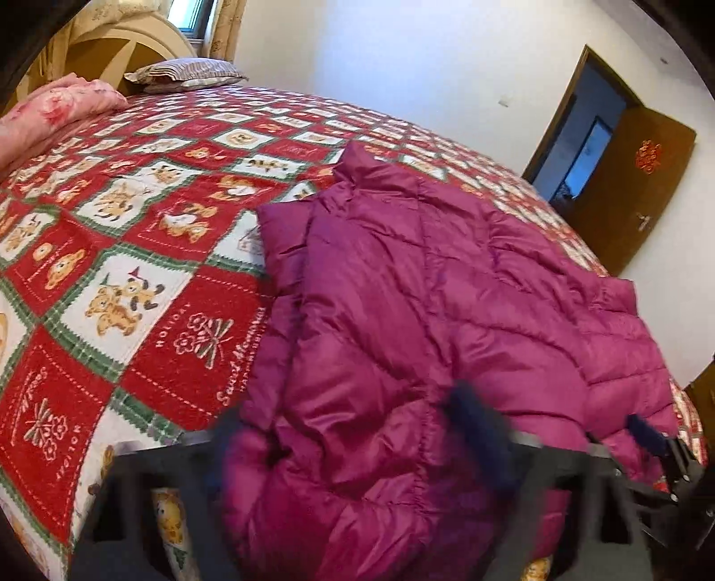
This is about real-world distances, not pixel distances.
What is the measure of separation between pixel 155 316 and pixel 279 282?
0.251ft

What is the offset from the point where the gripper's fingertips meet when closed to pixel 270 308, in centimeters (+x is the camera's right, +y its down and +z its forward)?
(-5.1, -3.5, 2.1)

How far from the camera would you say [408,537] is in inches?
2.98

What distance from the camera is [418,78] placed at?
148.7 cm

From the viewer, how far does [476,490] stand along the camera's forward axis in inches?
3.38

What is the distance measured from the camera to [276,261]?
5.87 inches

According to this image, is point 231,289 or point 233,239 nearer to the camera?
point 231,289

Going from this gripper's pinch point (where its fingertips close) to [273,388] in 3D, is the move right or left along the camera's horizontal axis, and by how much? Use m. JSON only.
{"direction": "left", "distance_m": 0.034}

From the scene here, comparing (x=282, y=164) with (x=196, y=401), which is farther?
(x=282, y=164)

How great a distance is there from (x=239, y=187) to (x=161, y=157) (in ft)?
0.498

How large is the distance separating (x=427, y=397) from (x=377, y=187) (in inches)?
6.09

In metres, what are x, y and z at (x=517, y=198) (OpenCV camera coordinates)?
(0.423, -0.296, 0.611)

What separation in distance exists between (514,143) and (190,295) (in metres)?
2.482

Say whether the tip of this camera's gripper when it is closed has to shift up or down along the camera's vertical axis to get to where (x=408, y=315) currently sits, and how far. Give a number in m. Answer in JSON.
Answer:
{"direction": "up", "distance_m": 0.031}

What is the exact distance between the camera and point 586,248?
596 millimetres

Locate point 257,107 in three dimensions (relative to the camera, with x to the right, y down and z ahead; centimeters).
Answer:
(-26.5, -51.4, 53.2)

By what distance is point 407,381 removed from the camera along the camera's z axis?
115 millimetres

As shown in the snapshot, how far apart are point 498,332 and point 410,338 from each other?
0.051 meters

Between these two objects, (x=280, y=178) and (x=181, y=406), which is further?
(x=280, y=178)

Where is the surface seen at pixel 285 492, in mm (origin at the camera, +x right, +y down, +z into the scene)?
(-26, 65, 79)

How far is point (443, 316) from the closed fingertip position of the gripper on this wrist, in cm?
5.3

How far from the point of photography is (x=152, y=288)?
0.438ft

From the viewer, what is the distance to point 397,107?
1.684m

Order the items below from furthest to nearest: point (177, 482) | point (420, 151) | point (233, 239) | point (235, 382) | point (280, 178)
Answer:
point (420, 151), point (280, 178), point (233, 239), point (235, 382), point (177, 482)

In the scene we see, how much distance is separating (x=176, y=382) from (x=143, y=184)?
0.770 feet

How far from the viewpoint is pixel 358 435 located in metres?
0.096

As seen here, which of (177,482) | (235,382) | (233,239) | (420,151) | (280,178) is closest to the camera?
(177,482)
